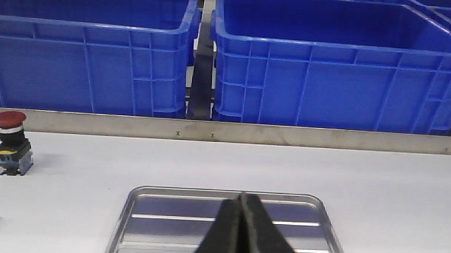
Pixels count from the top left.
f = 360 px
Q1. does the tool need to go right to center on the tray near (163, 223)
A1. no

Q2. What's the distance from my viewpoint to the tray near (163, 223)? Round it. Tell me briefly.
A2. The tray near (163, 223) lies at roughly 16 inches from the camera.

